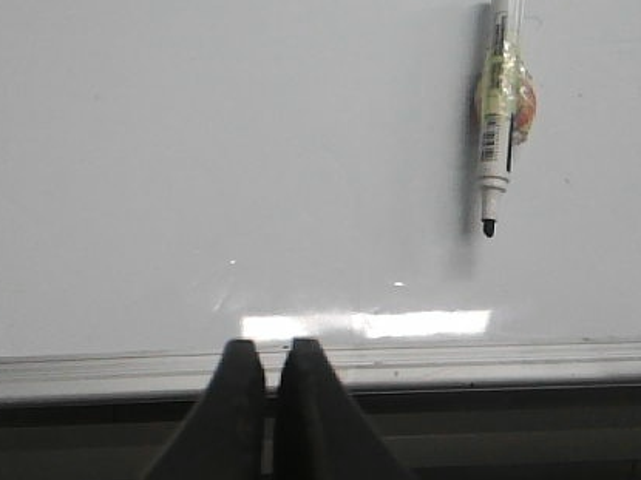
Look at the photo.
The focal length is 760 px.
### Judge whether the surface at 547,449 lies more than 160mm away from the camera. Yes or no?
Yes

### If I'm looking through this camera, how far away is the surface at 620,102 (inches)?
15.2in

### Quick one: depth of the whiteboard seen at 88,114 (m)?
0.345m

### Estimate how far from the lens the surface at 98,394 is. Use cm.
32.0cm

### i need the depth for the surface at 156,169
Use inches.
13.6in

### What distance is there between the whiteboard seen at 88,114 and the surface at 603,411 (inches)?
10.8in

